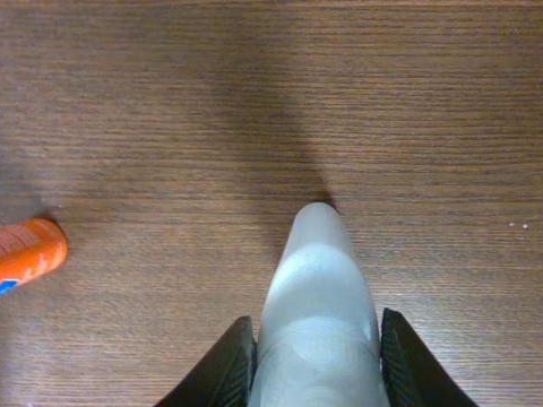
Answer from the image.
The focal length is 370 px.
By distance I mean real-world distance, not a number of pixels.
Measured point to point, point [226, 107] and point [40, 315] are fifteen centimetres apart.
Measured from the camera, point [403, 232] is eighteen centimetres away.
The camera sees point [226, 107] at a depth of eighteen centimetres.
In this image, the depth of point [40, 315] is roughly twenty centimetres.
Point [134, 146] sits nineteen centimetres from the camera.
